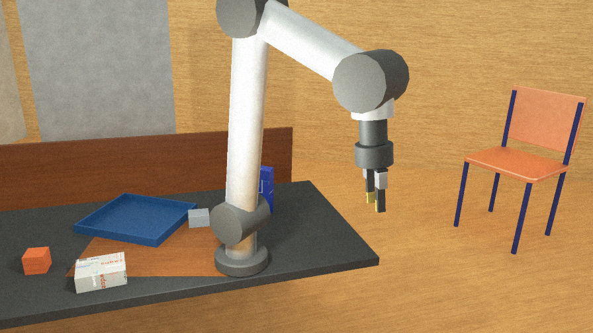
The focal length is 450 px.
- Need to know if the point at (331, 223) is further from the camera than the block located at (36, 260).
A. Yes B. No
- A. Yes
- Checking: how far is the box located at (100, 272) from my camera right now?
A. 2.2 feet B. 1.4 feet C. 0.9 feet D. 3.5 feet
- D. 3.5 feet
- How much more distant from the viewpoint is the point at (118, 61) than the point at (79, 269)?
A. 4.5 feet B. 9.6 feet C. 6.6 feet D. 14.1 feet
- A. 4.5 feet
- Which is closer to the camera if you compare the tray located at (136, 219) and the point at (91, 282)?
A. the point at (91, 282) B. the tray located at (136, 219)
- A. the point at (91, 282)
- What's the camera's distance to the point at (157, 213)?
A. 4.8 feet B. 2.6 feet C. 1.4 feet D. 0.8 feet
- A. 4.8 feet
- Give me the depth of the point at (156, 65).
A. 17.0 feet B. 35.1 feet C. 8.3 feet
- C. 8.3 feet
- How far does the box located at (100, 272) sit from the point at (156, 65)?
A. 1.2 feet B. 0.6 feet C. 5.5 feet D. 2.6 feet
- C. 5.5 feet
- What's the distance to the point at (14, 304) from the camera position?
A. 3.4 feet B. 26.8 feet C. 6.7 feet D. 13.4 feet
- A. 3.4 feet
